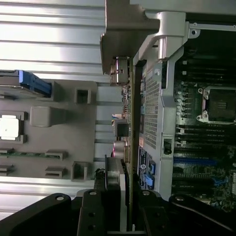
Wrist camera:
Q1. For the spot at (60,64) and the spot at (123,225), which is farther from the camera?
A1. The spot at (60,64).

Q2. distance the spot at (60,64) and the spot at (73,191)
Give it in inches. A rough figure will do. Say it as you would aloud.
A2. Eleven inches.

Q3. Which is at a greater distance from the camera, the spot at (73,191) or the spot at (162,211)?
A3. The spot at (73,191).

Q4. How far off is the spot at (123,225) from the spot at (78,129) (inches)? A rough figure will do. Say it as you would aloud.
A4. Twelve inches.

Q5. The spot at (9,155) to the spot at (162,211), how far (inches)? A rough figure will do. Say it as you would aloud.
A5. Fourteen inches.

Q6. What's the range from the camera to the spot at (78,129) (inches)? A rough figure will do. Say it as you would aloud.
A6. Sixteen inches.

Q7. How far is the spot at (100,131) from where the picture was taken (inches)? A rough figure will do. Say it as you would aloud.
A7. Sixteen inches.

